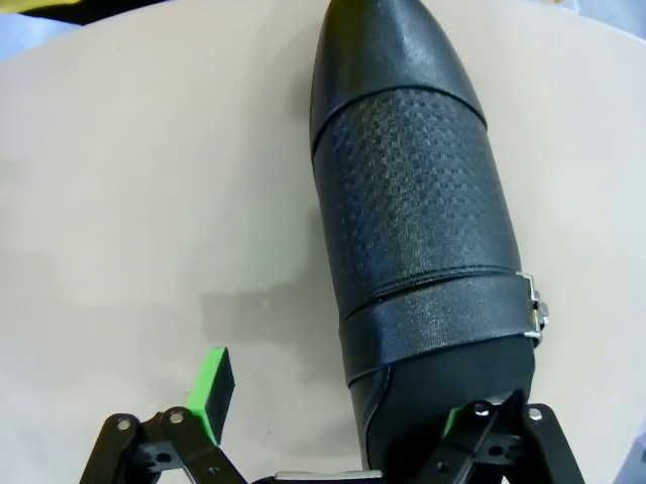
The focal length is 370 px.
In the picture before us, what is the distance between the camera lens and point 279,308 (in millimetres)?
191

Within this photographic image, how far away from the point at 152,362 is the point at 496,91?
249 mm

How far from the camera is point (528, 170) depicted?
0.185m

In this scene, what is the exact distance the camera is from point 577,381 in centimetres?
22.2

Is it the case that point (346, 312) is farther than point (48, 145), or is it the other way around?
point (48, 145)

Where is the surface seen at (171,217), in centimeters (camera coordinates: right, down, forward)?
(-7.8, -1.6, 17.6)

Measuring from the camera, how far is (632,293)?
21.1 cm

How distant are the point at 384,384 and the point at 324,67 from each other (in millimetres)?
127

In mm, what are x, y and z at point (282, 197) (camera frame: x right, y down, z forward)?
(-20, -26, 179)

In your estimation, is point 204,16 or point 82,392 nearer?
point 204,16

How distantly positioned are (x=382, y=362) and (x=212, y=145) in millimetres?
128

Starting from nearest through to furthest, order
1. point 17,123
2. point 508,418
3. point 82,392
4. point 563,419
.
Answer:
1. point 508,418
2. point 17,123
3. point 82,392
4. point 563,419

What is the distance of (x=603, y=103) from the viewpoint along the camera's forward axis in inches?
6.93

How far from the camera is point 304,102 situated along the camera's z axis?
0.556 feet

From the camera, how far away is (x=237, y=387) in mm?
200

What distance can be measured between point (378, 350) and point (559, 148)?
0.171 meters

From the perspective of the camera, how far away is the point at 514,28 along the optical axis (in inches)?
6.53

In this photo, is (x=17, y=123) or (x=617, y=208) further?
(x=617, y=208)

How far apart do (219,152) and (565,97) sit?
204 mm

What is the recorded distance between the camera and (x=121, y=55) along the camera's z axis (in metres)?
0.156

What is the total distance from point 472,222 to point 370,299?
0.154 ft

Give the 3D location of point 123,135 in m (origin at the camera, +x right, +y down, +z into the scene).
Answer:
(-0.104, -0.059, 0.165)

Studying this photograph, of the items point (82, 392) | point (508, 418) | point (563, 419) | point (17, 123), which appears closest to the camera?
point (508, 418)
